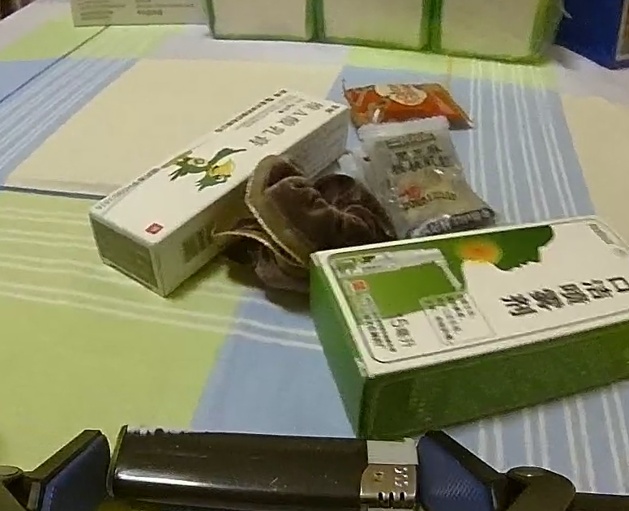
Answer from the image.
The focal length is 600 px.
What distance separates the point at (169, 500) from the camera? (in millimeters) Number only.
145
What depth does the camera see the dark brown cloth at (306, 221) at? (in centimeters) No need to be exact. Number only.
20
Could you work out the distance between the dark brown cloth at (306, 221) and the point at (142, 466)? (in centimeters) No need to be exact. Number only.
10
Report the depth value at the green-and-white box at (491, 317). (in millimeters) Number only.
168
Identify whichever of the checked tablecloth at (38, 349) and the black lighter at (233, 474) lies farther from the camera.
checked tablecloth
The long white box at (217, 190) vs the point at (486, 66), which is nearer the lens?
long white box at (217, 190)
